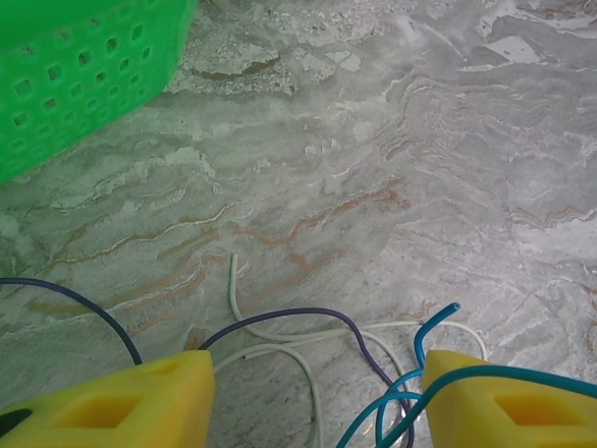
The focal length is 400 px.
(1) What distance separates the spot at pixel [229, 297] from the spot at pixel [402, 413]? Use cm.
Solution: 7.4 cm
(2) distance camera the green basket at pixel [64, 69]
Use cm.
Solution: 9.2 cm
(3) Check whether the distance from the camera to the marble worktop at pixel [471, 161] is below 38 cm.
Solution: Yes
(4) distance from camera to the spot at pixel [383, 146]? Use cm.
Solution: 17.7 cm
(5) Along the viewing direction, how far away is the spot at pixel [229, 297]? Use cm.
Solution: 13.9 cm
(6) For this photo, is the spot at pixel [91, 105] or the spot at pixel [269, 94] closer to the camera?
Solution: The spot at pixel [91, 105]
